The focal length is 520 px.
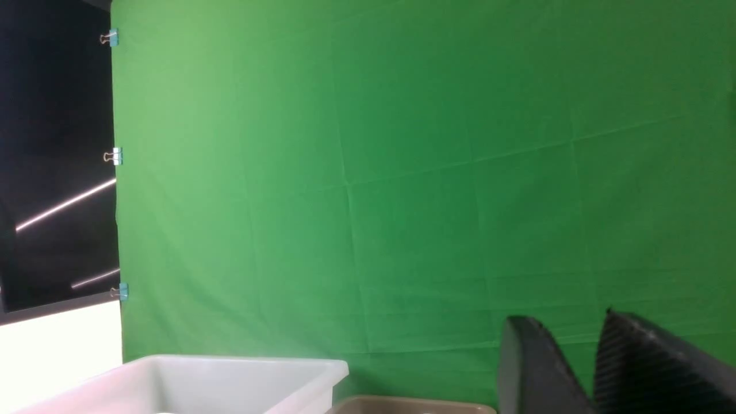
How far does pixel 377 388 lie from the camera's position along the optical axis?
0.752 m

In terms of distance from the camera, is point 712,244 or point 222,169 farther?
point 222,169

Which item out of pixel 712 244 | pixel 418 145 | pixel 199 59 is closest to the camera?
pixel 712 244

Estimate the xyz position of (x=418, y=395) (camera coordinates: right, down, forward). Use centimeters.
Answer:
(5.6, 24.9, 72.5)

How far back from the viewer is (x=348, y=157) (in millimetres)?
759

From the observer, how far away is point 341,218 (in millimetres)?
766

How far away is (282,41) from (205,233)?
1.112ft

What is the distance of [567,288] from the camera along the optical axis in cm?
63.2

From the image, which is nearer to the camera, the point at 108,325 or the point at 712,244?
the point at 712,244

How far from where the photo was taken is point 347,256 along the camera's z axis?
2.508 feet

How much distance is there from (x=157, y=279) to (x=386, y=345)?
1.464 ft

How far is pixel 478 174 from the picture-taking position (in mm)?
675

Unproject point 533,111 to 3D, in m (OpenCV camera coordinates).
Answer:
(0.190, -0.129, 0.643)

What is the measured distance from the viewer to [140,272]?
0.942 metres

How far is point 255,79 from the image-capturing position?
830 millimetres

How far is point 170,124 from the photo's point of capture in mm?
910

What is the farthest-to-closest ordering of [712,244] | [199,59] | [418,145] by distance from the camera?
[199,59], [418,145], [712,244]

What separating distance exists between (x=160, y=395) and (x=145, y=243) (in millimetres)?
263

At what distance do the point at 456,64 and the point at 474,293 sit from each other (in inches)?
11.89

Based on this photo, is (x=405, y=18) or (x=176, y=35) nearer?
(x=405, y=18)

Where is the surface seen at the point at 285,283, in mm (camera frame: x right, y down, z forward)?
(-145, 105, 813)

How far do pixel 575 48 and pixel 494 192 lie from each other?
0.195 metres

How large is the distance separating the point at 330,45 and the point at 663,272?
53.2cm
